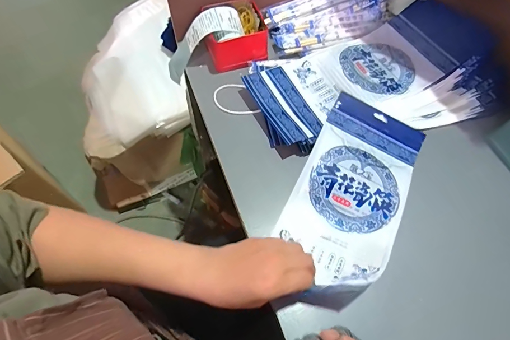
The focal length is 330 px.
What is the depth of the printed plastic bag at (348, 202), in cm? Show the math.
Edges: (396, 120), (316, 286)
Physical size ≈ 26.0 cm
Apparent size = sqrt((396 - 316)^2 + (286 - 120)^2) = 184 px
Depth = focal length * physical size / apparent size = 330 * 26.0 / 184 = 46.6 cm
